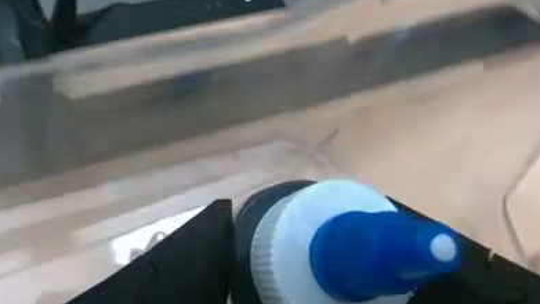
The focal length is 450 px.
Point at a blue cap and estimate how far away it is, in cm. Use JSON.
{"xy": [377, 252], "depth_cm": 6.4}
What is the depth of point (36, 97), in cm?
15.1
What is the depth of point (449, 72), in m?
0.218
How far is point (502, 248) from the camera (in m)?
0.198
